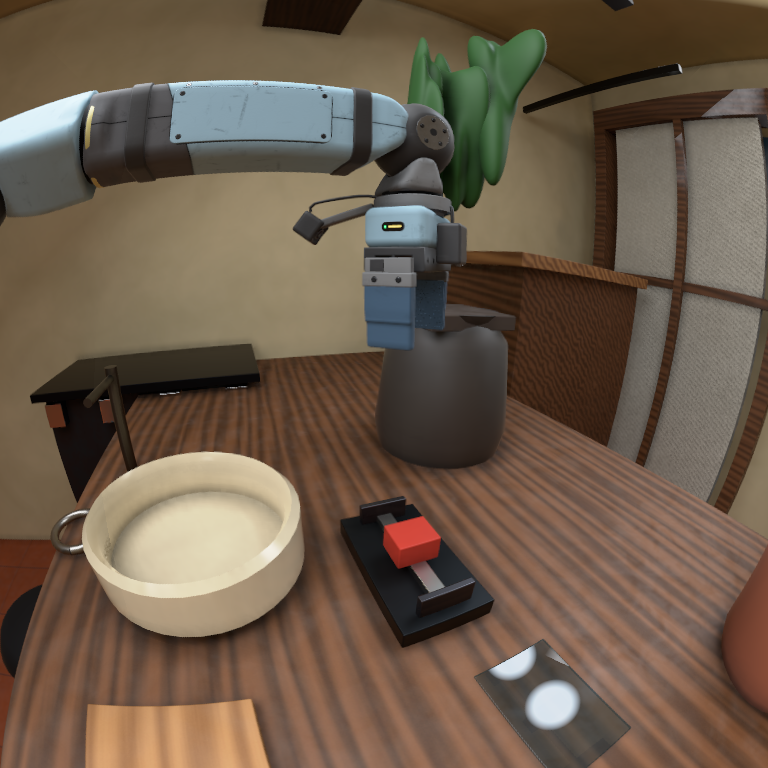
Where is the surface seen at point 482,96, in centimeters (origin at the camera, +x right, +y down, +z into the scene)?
(18.6, -54.2, 53.0)

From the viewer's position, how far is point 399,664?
31.2 cm

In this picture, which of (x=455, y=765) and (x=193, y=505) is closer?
(x=455, y=765)

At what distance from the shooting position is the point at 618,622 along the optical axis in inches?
13.03

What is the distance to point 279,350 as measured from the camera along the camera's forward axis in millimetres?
1602

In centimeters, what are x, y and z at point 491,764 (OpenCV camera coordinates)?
(9.6, 33.9, 19.2)

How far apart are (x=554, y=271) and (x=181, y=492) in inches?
51.74

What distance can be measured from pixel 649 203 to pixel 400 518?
6.861 feet

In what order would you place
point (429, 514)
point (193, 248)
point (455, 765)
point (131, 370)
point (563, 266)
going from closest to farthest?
point (455, 765), point (429, 514), point (131, 370), point (563, 266), point (193, 248)

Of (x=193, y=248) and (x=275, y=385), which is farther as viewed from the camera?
(x=193, y=248)

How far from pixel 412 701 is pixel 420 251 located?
0.414m

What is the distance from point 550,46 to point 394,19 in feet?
3.288

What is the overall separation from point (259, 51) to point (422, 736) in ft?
6.884

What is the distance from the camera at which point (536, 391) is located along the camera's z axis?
137.3cm

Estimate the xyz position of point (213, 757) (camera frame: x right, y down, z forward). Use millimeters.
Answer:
(-146, 320, 173)

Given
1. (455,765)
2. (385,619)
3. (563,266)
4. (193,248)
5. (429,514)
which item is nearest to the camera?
(455,765)

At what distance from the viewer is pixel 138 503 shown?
458 mm

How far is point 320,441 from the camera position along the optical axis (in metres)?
0.811

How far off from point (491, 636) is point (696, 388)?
1821mm

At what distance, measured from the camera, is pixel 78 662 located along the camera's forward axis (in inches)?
8.79

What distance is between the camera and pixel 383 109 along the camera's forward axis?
236 millimetres

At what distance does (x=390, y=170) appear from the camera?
0.944 ft

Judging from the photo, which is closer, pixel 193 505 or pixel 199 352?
pixel 193 505
